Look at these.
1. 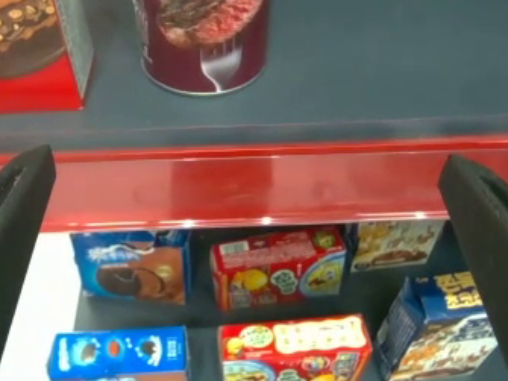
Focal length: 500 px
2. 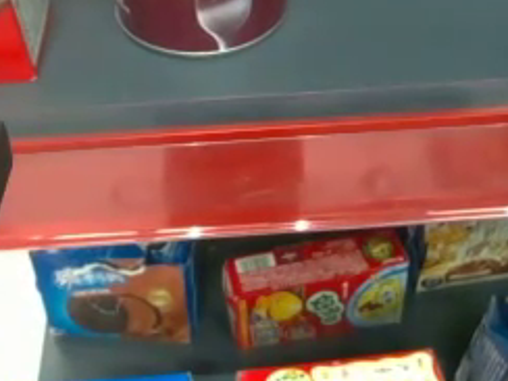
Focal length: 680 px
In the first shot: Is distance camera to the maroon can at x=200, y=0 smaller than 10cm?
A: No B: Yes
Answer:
A
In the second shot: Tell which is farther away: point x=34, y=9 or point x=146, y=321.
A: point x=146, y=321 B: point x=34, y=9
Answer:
A
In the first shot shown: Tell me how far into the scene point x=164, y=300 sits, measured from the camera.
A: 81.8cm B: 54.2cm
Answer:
B
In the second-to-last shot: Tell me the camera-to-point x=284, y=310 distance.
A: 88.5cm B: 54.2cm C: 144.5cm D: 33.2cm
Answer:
B
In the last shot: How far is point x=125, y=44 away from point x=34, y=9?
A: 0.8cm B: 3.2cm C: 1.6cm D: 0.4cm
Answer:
B
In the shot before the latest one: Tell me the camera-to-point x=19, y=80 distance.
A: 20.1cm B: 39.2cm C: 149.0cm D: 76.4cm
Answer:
A
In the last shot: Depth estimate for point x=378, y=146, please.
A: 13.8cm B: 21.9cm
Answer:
B
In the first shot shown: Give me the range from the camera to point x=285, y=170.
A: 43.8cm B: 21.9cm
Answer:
B
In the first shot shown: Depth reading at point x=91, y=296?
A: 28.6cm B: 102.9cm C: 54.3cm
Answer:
C
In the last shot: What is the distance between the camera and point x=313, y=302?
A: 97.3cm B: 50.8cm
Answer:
B
